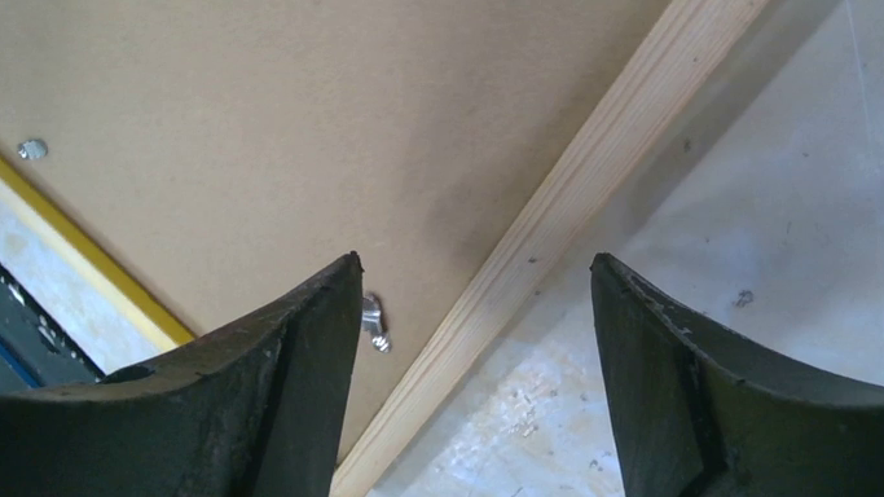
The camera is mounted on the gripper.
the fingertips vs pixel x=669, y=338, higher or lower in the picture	higher
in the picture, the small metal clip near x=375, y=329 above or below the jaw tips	below
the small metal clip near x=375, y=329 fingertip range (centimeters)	6.5
